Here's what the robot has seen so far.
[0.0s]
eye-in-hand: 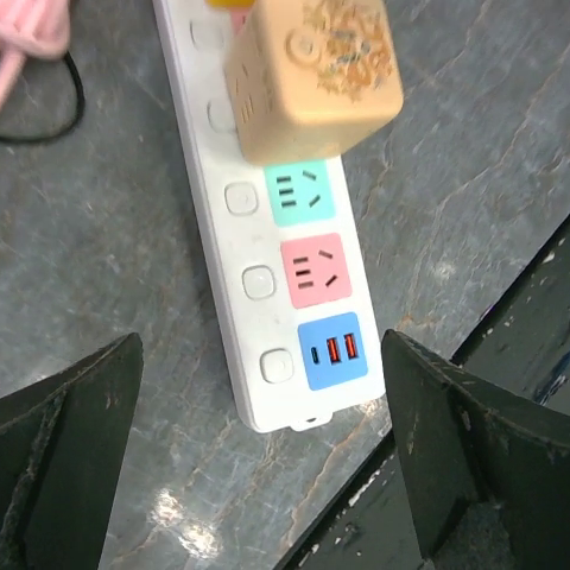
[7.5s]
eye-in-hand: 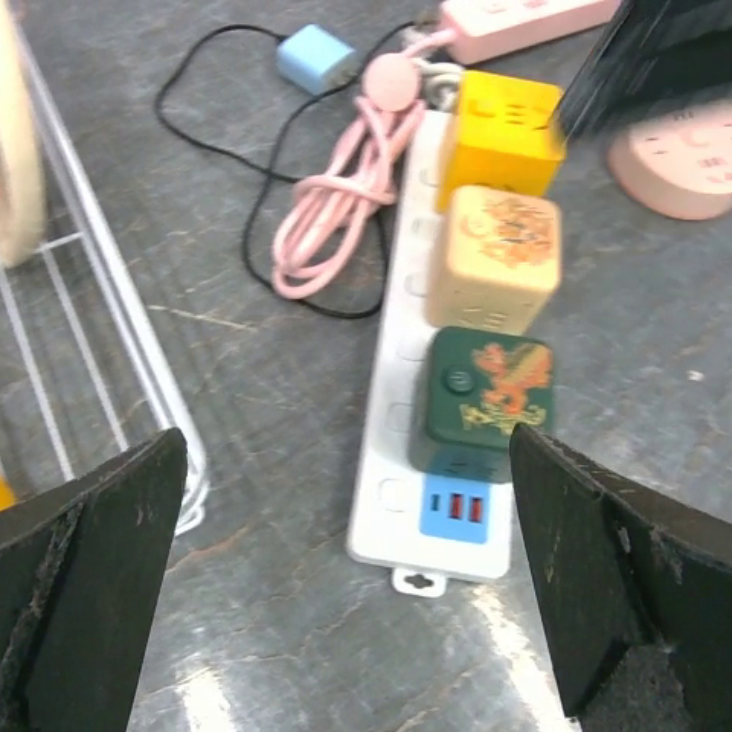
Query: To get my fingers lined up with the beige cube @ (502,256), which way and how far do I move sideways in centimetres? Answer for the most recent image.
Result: 7.3 cm to the right.
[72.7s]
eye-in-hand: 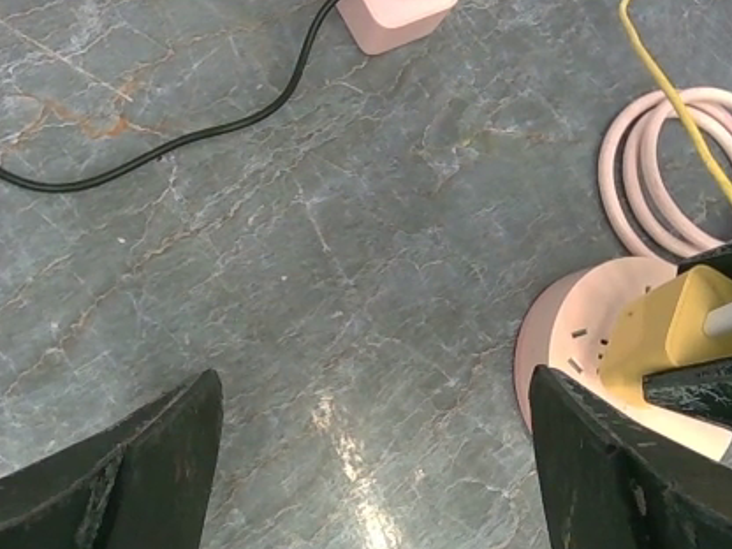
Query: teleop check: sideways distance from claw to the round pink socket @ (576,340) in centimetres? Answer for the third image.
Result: 8.1 cm to the right.
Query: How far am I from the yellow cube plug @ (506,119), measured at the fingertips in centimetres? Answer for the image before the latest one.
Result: Approximately 25.2 cm.
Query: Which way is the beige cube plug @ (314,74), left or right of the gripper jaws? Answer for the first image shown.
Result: Right.
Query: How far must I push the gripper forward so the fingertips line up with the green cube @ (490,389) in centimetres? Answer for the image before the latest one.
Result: Approximately 7.7 cm.
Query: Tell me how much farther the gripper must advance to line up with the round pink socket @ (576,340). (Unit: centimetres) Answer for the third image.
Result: Approximately 8.7 cm.
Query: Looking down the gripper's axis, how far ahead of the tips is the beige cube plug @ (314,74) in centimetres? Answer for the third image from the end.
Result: Approximately 9.5 cm.
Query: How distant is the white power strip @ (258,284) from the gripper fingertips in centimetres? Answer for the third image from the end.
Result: Approximately 8.0 cm.
